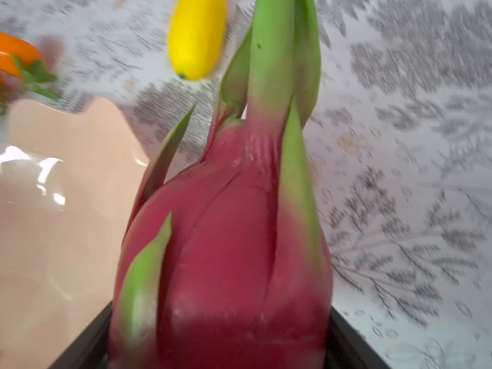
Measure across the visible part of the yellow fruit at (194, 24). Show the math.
Real size ~ 5.1 cm
Edges: (172, 20), (225, 31)
Size in pixels = sqrt((225 - 172)**2 + (31 - 20)**2) = 54 px
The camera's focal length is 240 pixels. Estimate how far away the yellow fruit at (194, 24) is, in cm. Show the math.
Depth = focal length * real size / size in pixels = 240 * 5.1 / 54 = 22.7 cm
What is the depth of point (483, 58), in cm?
19.7
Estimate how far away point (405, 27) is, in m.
0.22
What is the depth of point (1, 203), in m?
0.24
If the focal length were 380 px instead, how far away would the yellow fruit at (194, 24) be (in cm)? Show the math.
Depth = focal length * real size / size in pixels = 380 * 5.1 / 54 = 35.9 cm
